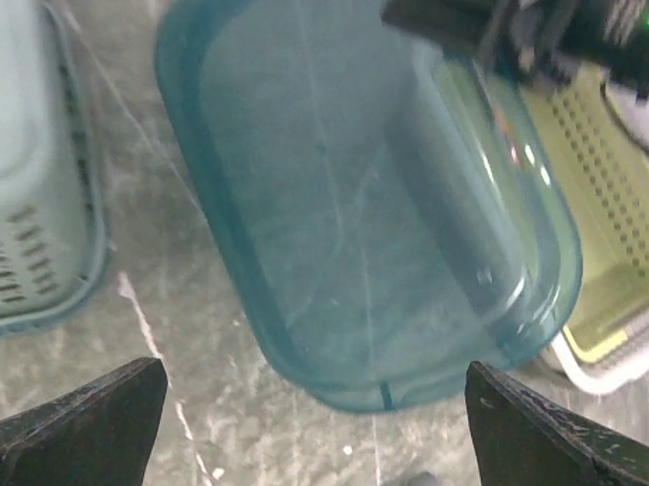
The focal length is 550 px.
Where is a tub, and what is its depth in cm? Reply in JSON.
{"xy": [365, 192], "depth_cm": 53.8}
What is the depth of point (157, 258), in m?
0.450
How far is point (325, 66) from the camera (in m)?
0.554
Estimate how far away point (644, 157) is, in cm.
57.0
